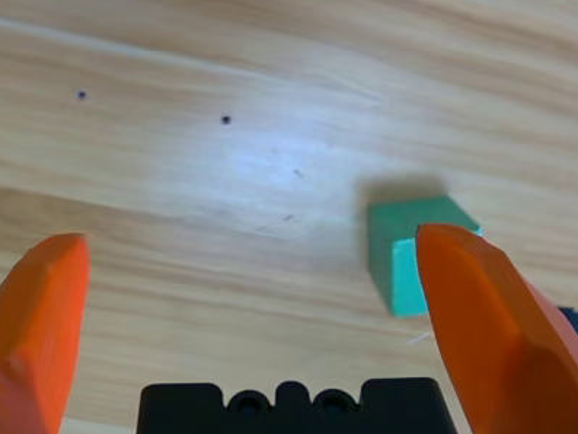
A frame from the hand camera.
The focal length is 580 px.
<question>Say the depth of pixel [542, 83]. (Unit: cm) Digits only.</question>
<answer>28.0</answer>
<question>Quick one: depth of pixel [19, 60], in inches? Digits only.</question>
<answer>9.6</answer>
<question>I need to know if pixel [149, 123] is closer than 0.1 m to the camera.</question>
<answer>No</answer>
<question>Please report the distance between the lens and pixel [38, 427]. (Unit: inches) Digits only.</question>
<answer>4.0</answer>
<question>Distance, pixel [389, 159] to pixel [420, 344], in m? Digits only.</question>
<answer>0.112</answer>
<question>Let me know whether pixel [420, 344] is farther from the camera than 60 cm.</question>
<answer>No</answer>
